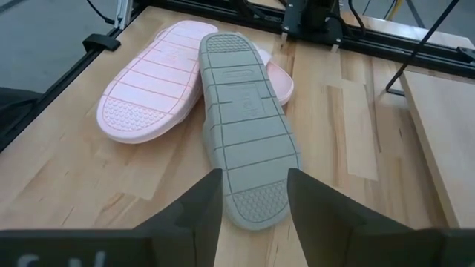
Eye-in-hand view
**Relative to the gripper, is the pink slide at (152, 82) on the left? (yes/no)**
yes

**What's the approach distance from the fingertips to the pink slide at (152, 82)?**
21.6cm

**For the hand to aim right at the pink slide at (152, 82), up or down according to its camera?**
up

